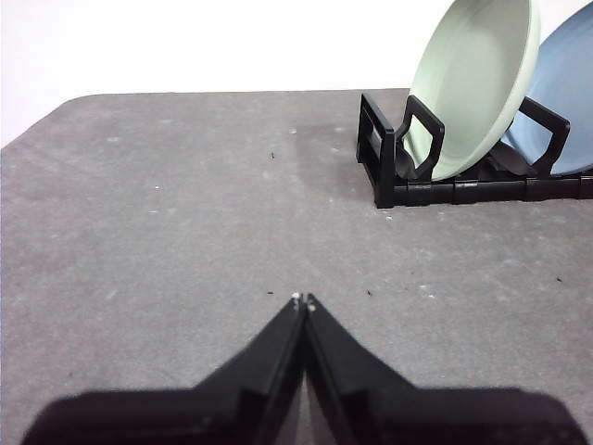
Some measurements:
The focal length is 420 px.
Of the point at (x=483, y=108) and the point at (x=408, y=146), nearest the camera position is the point at (x=483, y=108).
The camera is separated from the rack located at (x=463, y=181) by 41.2 cm.
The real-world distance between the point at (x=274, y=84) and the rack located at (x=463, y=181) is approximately 44.2 cm.
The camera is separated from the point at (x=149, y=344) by 26.8 cm.
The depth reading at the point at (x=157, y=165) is 48.6 cm.
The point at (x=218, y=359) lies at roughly 25.8 cm from the camera.
